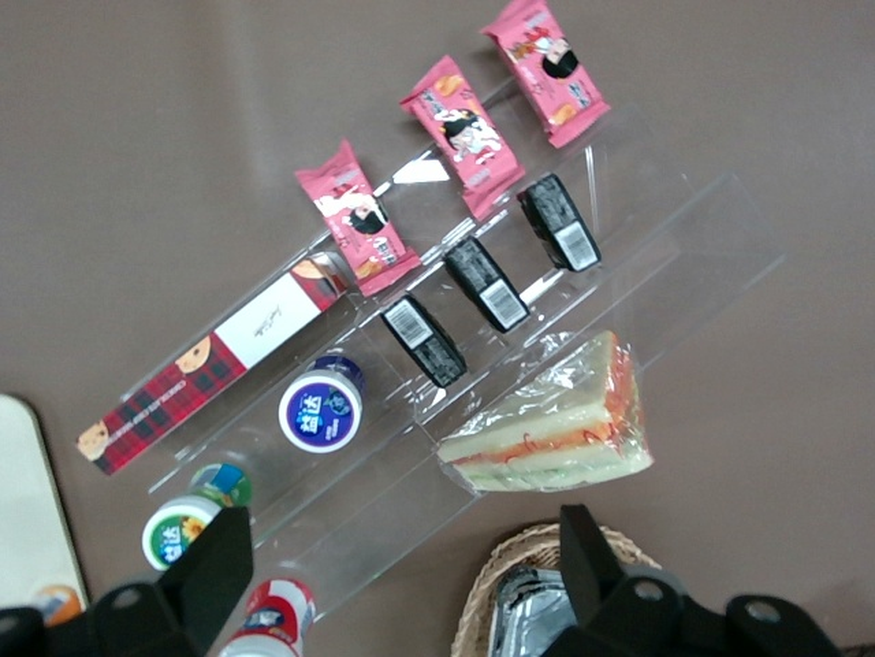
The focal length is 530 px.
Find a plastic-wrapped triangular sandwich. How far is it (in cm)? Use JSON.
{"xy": [554, 426], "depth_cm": 30.5}
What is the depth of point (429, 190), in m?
0.506
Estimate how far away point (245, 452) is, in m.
0.518
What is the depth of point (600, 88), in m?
0.504
